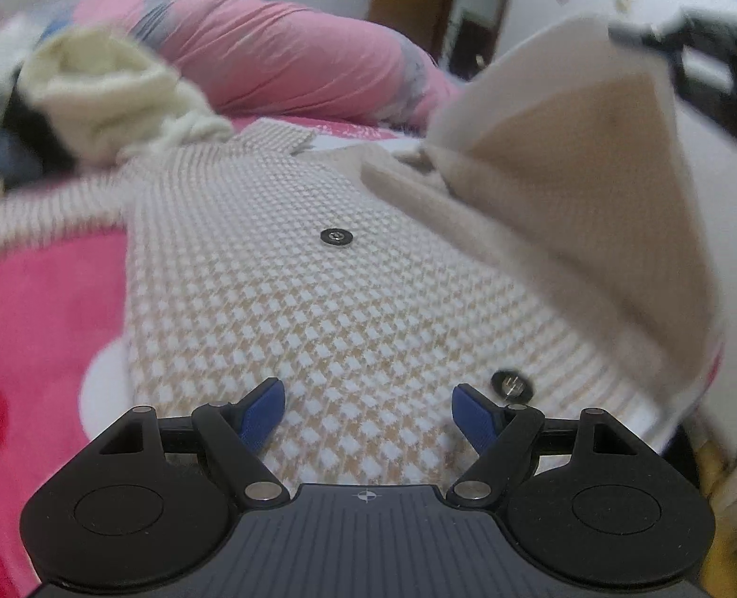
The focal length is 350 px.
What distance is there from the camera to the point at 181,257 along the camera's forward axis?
0.209m

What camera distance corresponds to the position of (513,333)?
21.8 cm

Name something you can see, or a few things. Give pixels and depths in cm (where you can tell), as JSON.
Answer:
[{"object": "pink bedspread", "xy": [51, 326]}, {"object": "knit cardigan", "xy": [329, 326], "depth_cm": 19.4}]

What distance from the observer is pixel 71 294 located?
17.6cm

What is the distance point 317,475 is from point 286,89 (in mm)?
742

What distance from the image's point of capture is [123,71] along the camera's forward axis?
34.4cm

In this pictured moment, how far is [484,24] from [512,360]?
287.2 cm

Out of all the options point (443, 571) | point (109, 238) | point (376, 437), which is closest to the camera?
point (443, 571)

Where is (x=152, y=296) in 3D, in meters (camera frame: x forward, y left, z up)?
(0.170, 0.120, 0.002)

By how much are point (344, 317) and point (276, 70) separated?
636 millimetres

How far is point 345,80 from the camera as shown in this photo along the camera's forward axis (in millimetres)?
674

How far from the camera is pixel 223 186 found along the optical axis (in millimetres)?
342

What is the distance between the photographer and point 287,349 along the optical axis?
0.173 metres

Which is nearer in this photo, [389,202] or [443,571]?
[443,571]

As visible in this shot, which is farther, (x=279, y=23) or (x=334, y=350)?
(x=279, y=23)

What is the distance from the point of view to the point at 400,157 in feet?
1.698

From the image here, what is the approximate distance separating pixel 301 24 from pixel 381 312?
2.222 ft

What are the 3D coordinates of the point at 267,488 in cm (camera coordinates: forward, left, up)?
(6.2, 2.1, -3.9)
